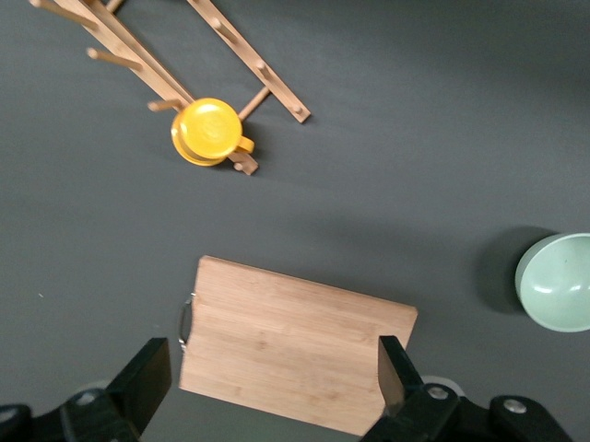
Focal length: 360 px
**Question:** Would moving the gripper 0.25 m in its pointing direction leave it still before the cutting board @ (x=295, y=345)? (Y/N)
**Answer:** Y.

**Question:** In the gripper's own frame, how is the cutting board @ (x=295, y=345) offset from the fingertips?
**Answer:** 0.006 m to the right / 0.159 m down / 0.378 m forward.

